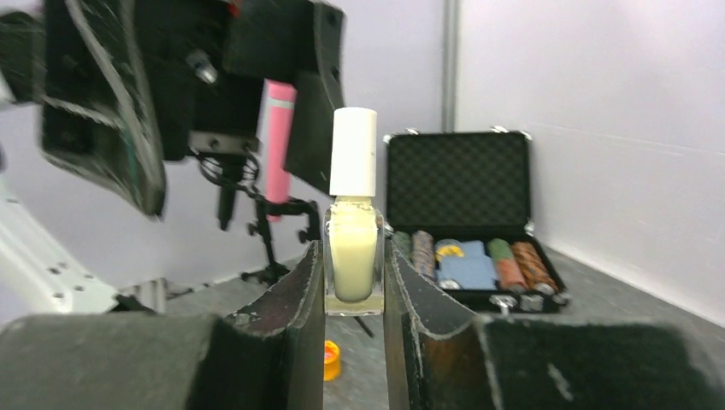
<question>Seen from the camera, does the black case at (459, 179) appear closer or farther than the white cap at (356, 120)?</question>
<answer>farther</answer>
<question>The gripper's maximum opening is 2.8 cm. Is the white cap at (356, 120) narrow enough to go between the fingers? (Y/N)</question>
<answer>Y</answer>
